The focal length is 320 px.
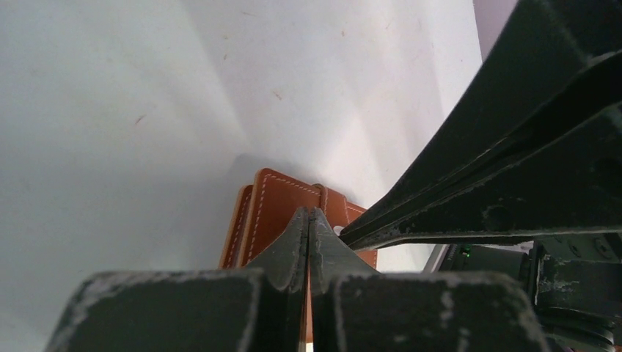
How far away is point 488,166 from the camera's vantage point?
0.286 feet

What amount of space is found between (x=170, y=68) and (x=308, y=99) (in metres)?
0.08

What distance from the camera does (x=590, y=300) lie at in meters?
0.25

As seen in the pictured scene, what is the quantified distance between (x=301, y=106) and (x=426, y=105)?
17.3 cm

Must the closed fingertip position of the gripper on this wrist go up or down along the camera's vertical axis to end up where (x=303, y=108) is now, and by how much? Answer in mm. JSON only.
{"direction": "up", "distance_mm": 57}

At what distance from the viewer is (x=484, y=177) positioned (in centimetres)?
8.9

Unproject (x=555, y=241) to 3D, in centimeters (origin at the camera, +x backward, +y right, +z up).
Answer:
(-12.0, 9.3, -2.5)

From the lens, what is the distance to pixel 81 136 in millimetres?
104

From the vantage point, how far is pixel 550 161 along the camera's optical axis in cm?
6.9

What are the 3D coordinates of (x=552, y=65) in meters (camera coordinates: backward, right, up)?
(-0.062, 0.048, 0.022)

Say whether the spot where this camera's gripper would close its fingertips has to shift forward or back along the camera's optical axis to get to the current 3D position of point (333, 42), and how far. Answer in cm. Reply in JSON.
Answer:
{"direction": "forward", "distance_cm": 5.0}

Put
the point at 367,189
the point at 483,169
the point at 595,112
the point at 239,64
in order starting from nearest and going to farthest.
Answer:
the point at 595,112
the point at 483,169
the point at 239,64
the point at 367,189

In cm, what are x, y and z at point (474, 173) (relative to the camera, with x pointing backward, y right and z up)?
(-9.2, 4.7, 0.1)

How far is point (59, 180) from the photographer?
99 mm

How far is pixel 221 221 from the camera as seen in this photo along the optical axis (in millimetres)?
142

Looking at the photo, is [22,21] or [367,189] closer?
[22,21]

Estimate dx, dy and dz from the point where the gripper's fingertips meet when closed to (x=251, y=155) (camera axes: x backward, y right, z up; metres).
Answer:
(-0.004, -0.028, 0.028)

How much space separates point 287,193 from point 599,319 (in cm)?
26.9

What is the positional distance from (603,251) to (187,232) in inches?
5.69

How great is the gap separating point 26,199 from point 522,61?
13.8 centimetres

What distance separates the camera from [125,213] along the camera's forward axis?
0.371 feet

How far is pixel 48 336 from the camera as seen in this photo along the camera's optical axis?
0.10 m

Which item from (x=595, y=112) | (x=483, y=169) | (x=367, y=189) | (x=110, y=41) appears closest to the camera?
(x=595, y=112)

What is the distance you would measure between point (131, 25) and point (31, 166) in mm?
59

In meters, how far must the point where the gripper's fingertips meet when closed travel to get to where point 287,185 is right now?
0.02

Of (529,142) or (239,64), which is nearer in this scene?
(529,142)

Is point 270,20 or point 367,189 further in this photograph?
point 367,189
